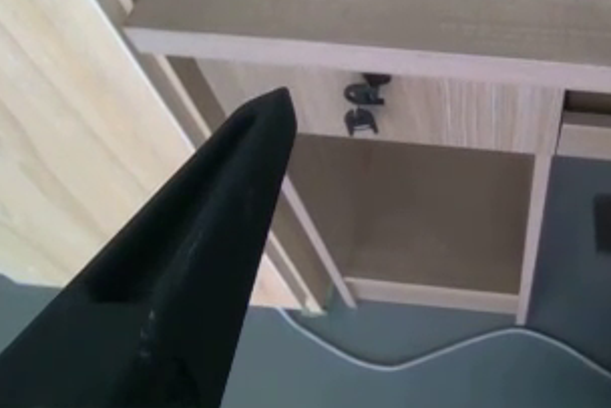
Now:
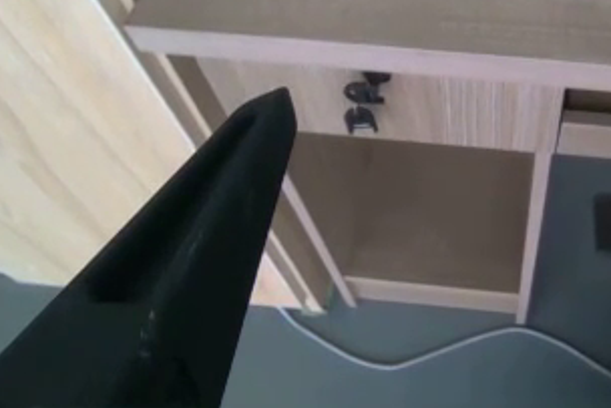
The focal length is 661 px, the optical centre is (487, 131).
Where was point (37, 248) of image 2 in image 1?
[36, 249]
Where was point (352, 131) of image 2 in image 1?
[352, 133]
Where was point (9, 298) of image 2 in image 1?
[8, 299]
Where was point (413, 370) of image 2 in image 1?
[412, 371]
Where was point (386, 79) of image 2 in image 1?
[386, 80]
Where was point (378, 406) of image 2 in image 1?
out of view
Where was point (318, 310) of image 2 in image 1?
[318, 311]
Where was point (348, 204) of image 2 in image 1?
[348, 204]
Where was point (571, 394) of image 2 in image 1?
[571, 395]
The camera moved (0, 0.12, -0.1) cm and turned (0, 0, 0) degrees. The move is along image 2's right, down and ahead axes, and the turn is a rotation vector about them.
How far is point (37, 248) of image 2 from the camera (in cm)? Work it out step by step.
Same point in image 1: (36, 249)
Lens distortion: too large to triangulate
Estimated depth ~ 92.7 cm
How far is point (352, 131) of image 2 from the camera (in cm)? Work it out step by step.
Same point in image 1: (352, 133)
Lens distortion: small
Without the rotation = (352, 133) rotated by (0, 0, 0) degrees = (352, 133)
Shift in y = 133 - 131 = 2 px, too small to triangulate
Estimated depth ~ 54.0 cm
